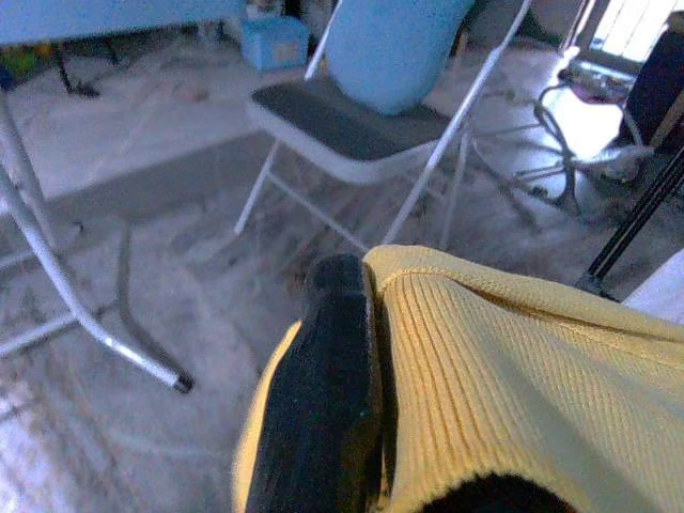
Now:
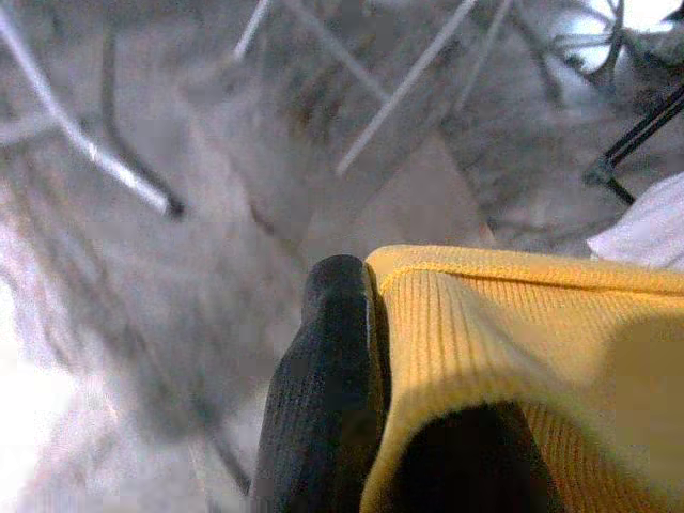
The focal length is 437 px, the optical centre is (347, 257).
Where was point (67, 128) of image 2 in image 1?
[85, 320]
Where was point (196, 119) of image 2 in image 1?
[201, 294]
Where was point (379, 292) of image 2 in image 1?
on the gripper
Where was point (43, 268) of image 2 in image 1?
[51, 461]
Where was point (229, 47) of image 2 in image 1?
[229, 226]
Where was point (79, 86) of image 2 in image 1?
[97, 280]
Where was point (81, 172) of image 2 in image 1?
[96, 360]
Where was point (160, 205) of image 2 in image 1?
[170, 382]
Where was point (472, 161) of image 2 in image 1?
hidden
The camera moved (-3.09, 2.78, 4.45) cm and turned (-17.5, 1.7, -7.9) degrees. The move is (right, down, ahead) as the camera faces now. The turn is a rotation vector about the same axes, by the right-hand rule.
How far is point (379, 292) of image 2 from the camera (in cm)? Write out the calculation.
In image 1: it moves with the camera, so can't triangulate
Depth ≈ 7.9 cm
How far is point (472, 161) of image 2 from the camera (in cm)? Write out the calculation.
In image 1: hidden, so can't triangulate
Depth ≈ 105.6 cm
